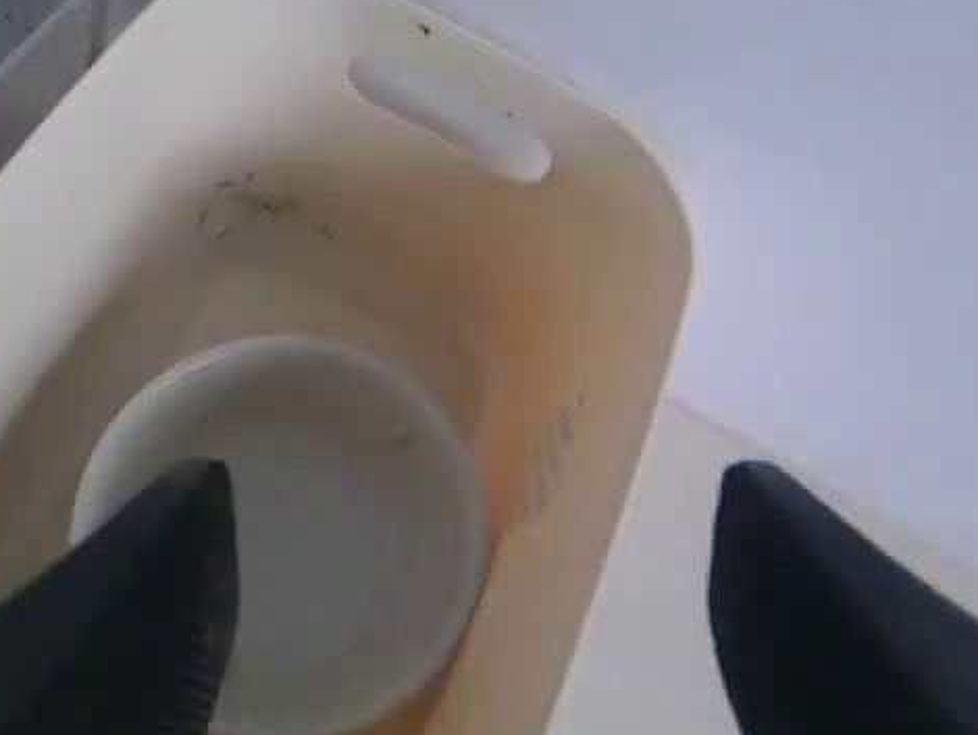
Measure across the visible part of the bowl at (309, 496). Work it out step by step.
Physical size: about 12.7 cm
Opposite edges: (177, 365), (413, 693)
Apparent size = sqrt((413 - 177)^2 + (693 - 365)^2) = 404 px
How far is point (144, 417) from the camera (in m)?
0.33
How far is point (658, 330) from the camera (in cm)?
30.5
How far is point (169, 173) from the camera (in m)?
0.36
